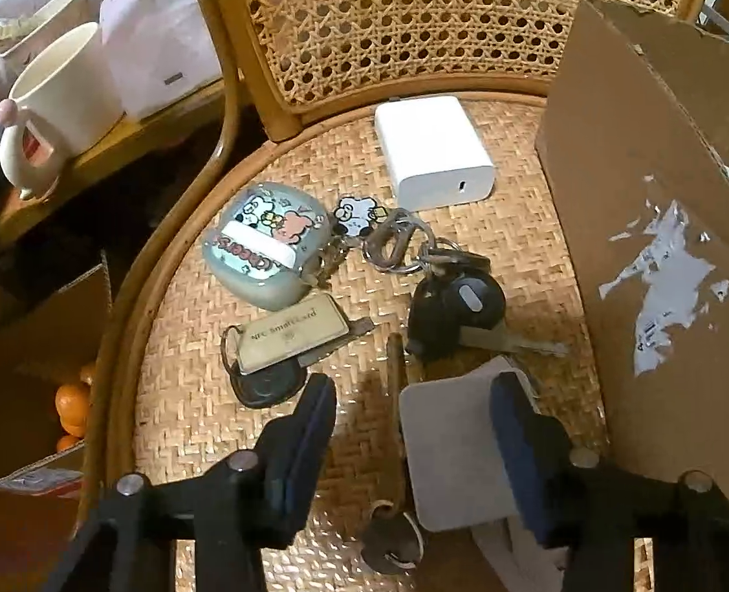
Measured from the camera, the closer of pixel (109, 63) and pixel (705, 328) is pixel (705, 328).
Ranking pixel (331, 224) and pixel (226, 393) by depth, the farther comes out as pixel (331, 224).
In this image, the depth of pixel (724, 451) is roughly 77 millimeters.
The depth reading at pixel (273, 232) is 184 millimeters.
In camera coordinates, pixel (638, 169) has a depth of 125 millimeters.
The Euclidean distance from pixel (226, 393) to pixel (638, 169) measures 208 millimeters.
